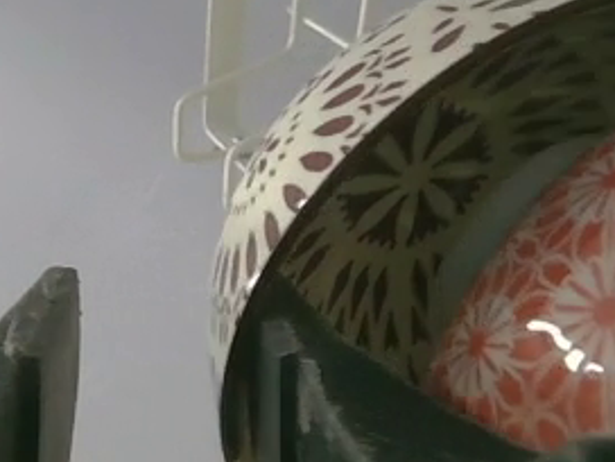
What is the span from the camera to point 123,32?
21.59 inches

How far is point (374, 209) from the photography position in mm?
134

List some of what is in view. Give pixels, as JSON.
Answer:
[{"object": "cream bowl", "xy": [378, 157]}]

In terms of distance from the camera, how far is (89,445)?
1.877 feet

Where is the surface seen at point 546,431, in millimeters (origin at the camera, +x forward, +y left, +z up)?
(95, -24, -20)

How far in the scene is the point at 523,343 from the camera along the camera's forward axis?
0.102 metres

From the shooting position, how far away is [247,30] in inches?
21.43

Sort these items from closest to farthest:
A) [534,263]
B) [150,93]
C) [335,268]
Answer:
[534,263]
[335,268]
[150,93]

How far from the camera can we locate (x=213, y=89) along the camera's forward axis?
325mm

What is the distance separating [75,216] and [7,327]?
0.463 m

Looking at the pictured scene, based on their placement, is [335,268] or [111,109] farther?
[111,109]

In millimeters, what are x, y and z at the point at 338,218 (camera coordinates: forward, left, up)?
(134, -4, 2)

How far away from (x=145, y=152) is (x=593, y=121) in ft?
1.464

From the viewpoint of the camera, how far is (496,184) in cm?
13.5

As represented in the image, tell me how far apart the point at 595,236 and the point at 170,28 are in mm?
477

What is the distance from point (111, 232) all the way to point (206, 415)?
13.1 centimetres

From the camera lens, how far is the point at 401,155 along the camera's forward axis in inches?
5.19

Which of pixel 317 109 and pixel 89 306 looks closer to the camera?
pixel 317 109
